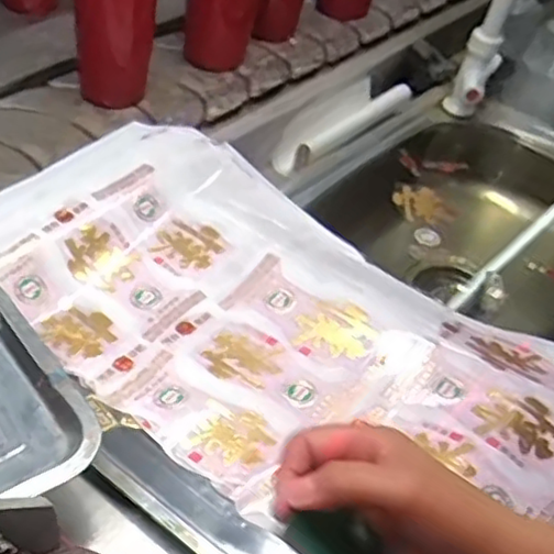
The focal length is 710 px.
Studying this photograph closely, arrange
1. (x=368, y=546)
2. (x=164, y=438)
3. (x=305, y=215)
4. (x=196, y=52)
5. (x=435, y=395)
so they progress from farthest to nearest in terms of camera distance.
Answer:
(x=196, y=52), (x=305, y=215), (x=435, y=395), (x=164, y=438), (x=368, y=546)

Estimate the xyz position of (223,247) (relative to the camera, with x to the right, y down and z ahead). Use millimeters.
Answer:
(-53, -24, 686)

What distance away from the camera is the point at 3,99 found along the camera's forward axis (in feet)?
2.642

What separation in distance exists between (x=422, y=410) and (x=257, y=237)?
23.2 cm

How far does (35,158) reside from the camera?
0.736 metres

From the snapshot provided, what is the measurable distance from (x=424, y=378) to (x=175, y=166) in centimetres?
32.9

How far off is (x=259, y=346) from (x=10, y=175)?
31.1 cm

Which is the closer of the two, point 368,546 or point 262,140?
point 368,546

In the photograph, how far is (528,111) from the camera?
1.037 m

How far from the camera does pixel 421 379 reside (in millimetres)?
589

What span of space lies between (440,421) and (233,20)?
0.586 meters

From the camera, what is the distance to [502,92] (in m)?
1.053

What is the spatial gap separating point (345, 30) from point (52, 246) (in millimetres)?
614

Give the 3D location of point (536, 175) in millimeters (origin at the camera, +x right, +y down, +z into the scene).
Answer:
(320, -117, 1006)

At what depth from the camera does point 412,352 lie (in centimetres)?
61.2

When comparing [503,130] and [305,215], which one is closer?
[305,215]

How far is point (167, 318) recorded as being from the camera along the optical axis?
621mm

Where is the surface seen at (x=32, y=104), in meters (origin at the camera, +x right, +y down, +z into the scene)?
(-0.274, -0.186, 0.811)

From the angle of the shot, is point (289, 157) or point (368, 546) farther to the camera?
point (289, 157)

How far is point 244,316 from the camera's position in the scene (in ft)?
2.054

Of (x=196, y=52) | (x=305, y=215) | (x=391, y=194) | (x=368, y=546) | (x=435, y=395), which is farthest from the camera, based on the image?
(x=196, y=52)

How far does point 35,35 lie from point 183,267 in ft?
1.259

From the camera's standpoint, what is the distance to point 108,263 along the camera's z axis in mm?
647
